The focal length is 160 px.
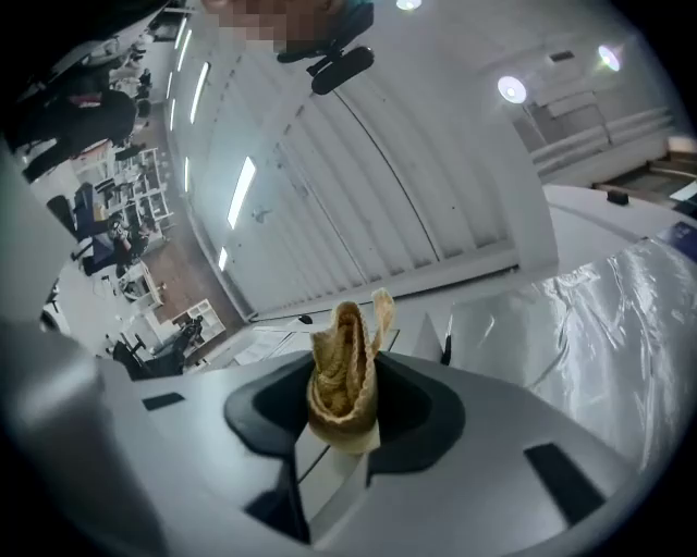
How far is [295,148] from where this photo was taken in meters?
1.36

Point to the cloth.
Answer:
(342, 376)

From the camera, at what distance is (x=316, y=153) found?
1285mm

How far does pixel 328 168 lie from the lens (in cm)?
129.6

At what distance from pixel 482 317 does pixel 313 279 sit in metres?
2.01

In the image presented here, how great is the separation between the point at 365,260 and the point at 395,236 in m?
0.39

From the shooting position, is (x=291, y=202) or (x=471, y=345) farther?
(x=291, y=202)

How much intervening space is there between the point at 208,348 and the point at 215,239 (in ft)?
10.41

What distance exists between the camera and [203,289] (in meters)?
3.85

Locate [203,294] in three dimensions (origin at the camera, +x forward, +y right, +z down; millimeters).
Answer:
(3837, -4160, 617)

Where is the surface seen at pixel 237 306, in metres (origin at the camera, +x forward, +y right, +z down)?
(4.367, -3.285, 1.001)

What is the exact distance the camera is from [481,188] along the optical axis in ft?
2.56

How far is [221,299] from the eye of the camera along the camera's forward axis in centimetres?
417.7

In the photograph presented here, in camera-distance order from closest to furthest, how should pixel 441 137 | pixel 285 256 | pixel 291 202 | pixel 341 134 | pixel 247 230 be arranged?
pixel 441 137 < pixel 341 134 < pixel 291 202 < pixel 285 256 < pixel 247 230

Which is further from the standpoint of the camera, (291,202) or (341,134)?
(291,202)

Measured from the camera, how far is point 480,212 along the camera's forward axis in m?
0.85

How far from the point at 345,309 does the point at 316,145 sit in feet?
5.44

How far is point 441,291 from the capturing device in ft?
3.37
